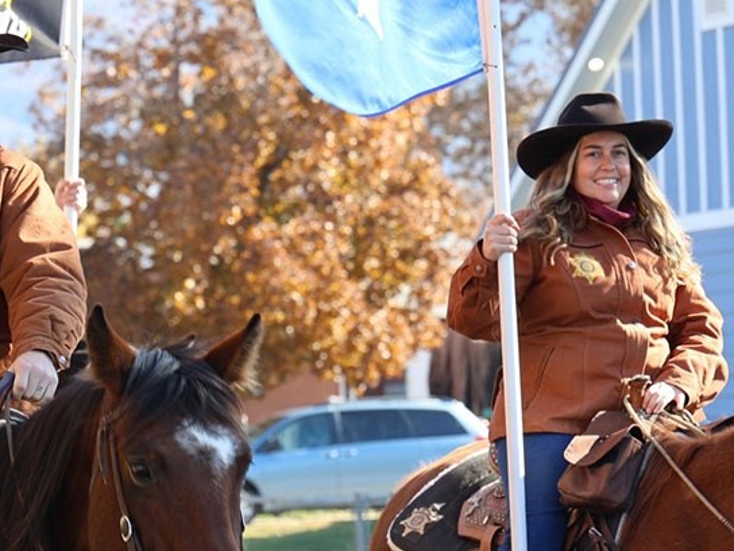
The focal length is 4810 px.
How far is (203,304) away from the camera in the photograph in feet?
239

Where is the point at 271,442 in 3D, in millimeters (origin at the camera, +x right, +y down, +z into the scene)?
(-1415, 2479, 71552)

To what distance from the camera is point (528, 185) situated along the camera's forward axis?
220ft

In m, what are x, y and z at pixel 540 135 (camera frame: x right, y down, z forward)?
(0.59, -0.48, 16.49)

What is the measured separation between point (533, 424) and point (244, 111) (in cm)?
5878

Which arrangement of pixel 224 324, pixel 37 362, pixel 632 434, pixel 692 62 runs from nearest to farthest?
pixel 37 362 → pixel 632 434 → pixel 692 62 → pixel 224 324

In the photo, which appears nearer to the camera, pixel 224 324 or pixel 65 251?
pixel 65 251

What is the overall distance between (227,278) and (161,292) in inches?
42.9

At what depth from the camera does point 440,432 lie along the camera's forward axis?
2761 inches

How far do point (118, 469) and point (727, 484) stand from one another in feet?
12.2

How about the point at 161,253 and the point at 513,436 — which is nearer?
the point at 513,436

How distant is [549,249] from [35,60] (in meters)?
4.11

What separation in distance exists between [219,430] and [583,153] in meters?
5.06

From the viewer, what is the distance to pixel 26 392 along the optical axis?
13241 millimetres

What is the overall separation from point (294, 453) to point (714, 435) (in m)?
55.5

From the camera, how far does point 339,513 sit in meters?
67.4

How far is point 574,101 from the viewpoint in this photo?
55.4 feet

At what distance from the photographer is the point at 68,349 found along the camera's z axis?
1378 centimetres

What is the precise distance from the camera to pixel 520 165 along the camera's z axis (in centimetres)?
1723

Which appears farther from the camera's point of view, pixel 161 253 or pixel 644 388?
pixel 161 253

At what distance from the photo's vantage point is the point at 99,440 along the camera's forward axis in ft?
40.0

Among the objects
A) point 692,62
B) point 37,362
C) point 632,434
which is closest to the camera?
point 37,362

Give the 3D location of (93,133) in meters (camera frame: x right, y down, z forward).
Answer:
(-4.25, -2.22, 74.84)
